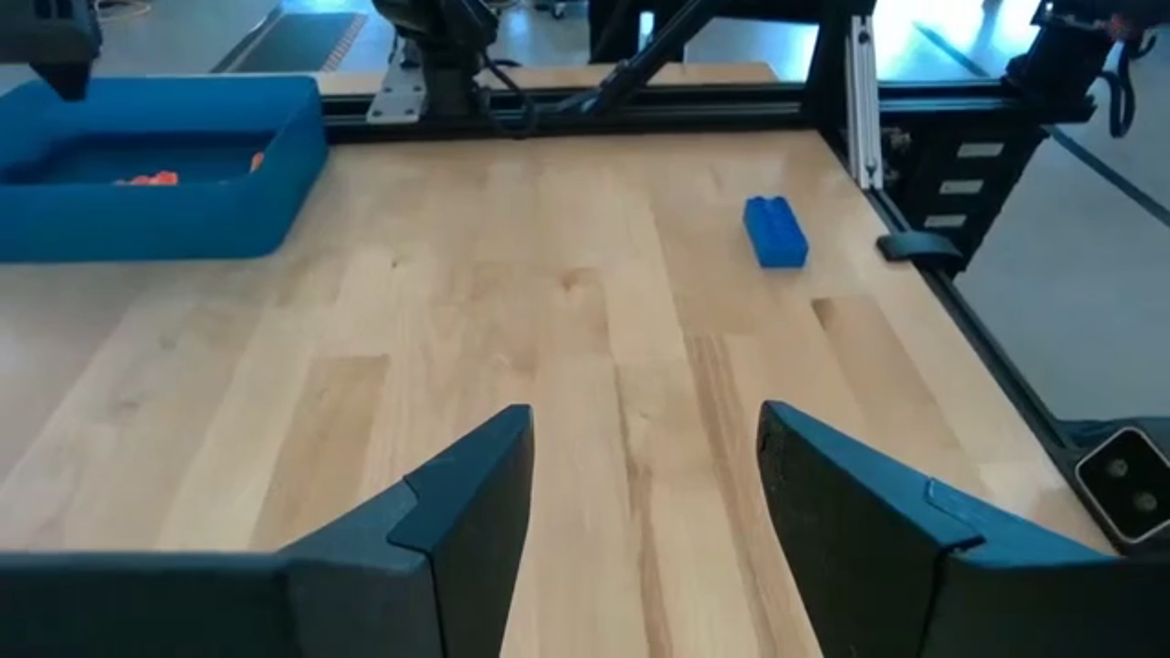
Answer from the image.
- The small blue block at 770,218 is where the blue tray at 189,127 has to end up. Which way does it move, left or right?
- Right.
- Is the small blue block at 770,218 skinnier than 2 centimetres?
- No.
